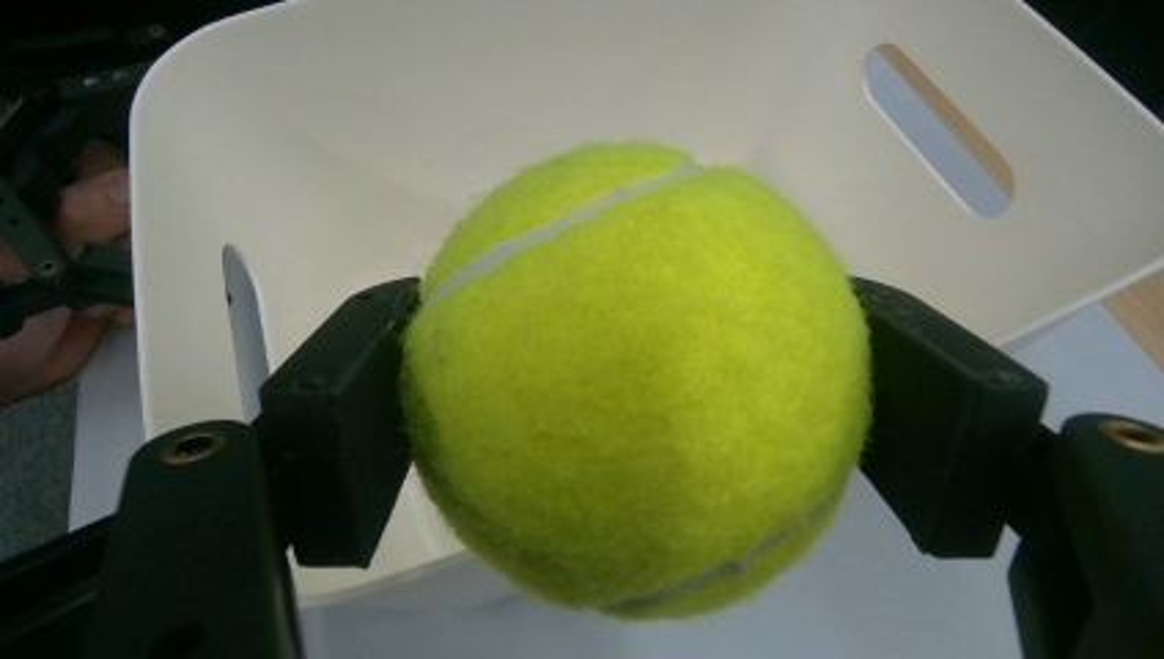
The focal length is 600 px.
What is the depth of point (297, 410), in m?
0.069
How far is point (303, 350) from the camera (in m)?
0.079
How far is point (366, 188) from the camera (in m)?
0.255
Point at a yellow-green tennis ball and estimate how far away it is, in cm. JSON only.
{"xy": [635, 344], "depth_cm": 6.9}
